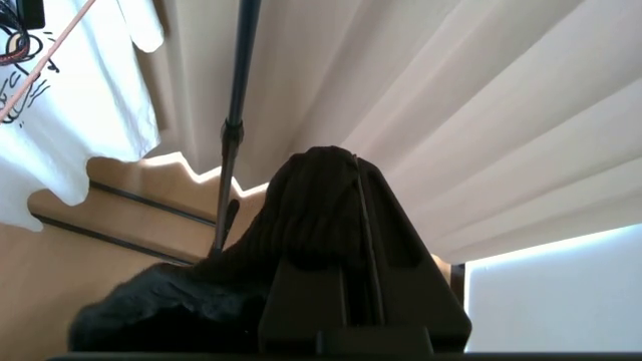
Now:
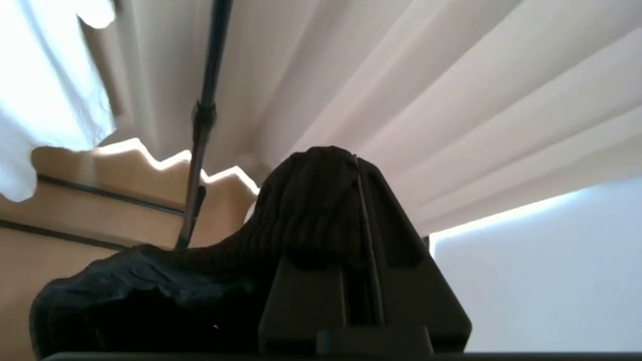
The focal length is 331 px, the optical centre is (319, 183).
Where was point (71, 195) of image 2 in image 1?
[118, 202]
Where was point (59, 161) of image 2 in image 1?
[110, 171]
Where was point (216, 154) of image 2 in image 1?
[249, 170]
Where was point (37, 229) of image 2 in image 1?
[87, 231]
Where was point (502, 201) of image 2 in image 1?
[543, 230]
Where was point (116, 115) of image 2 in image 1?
[161, 130]
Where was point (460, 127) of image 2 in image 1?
[495, 151]
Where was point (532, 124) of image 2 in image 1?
[574, 150]
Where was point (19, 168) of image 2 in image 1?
[75, 175]
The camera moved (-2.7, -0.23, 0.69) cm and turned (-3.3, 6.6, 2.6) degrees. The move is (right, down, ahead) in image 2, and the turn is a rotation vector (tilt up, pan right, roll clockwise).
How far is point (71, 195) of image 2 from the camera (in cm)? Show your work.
In image 1: (118, 202)
Lens distortion: small
Without the rotation = (118, 202) rotated by (3.3, -6.6, -2.6) degrees = (63, 194)
Parallax in x = 63 − 71 = -8 px, too small to triangulate
Estimated depth ≈ 108.4 cm
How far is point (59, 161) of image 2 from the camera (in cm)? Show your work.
In image 1: (110, 171)
Lens distortion: small
Without the rotation = (110, 171) rotated by (3.3, -6.6, -2.6) degrees = (51, 161)
Parallax in x = 51 − 59 = -8 px, too small to triangulate
Estimated depth ≈ 110.5 cm
